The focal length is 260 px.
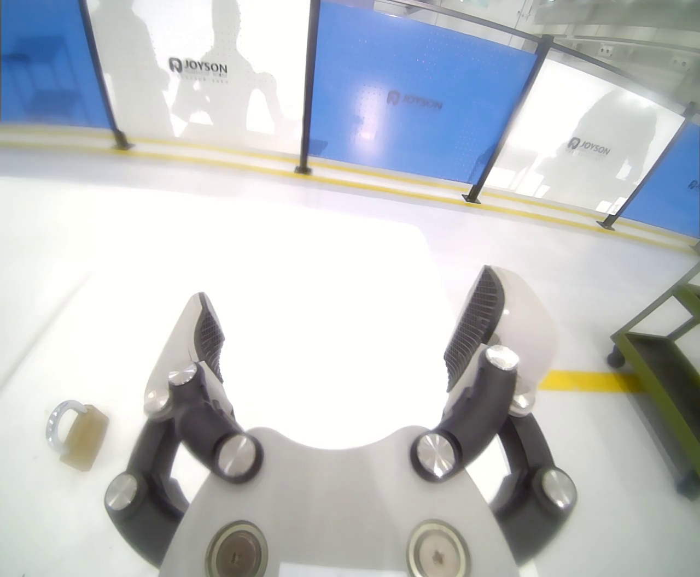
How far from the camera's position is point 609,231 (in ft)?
7.79

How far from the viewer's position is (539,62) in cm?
157.5

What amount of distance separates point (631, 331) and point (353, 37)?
2184 millimetres

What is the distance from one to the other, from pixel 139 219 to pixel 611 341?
1993mm

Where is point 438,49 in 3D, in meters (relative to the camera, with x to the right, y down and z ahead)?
(0.572, -1.444, 1.577)

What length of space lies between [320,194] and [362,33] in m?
1.01

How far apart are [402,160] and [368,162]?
0.888 feet

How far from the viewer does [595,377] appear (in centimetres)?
110.2

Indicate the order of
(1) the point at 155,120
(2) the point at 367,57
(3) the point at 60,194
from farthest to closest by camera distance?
(1) the point at 155,120 > (2) the point at 367,57 > (3) the point at 60,194

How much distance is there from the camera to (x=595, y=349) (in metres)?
1.24

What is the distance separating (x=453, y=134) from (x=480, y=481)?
220.8cm

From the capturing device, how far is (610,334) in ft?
4.40

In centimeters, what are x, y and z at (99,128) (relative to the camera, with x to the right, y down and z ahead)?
(-191.5, -116.6, 187.4)

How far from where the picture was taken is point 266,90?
69.14 inches

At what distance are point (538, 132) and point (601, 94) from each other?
1.522 ft

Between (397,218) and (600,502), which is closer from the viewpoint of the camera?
(600,502)

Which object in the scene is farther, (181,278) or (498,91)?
(498,91)

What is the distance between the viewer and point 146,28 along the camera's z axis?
1484 mm

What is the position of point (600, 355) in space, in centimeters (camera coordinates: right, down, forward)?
(124.3, 37.6, 121.9)

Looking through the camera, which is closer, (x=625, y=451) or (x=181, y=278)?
(x=181, y=278)

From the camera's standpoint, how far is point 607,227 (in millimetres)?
2419

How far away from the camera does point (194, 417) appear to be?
0.07 m

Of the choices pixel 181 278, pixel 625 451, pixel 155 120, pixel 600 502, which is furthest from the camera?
pixel 155 120
